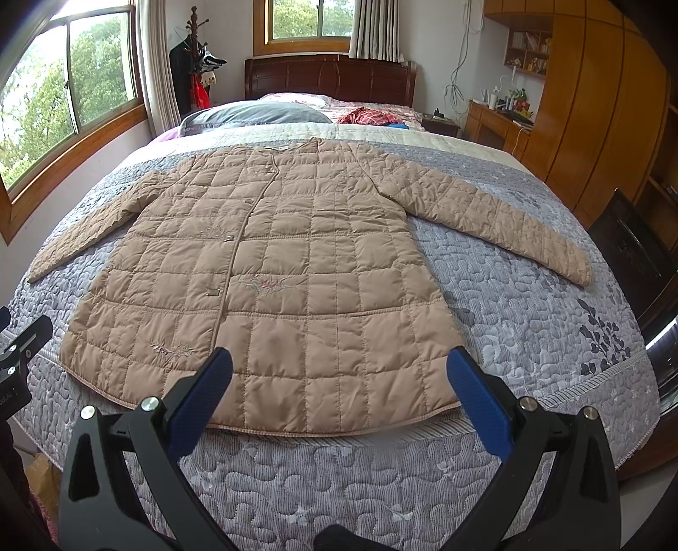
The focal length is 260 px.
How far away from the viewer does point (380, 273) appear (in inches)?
11.47

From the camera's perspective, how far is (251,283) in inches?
10.95

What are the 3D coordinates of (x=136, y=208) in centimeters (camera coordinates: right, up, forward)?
(-39.6, 13.4, 37.6)

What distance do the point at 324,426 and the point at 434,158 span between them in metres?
0.62

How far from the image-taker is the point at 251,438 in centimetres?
18.7

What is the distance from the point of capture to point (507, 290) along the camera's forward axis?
1.004ft

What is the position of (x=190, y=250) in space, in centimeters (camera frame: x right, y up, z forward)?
(-20.3, 3.7, 30.9)

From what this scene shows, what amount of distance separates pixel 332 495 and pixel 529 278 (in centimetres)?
38.5

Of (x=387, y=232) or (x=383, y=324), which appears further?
(x=387, y=232)

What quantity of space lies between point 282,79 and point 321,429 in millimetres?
2983

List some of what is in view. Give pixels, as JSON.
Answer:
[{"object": "wooden wardrobe", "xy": [593, 106]}]

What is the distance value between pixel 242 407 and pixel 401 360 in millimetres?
147

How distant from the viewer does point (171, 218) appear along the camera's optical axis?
0.35 m

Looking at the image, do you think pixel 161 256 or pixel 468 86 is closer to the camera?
pixel 161 256

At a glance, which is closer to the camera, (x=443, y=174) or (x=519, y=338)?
(x=519, y=338)

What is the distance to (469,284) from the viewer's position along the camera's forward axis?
311 millimetres

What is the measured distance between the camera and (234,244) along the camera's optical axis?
12.58 inches

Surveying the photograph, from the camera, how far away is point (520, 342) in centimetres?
25.6
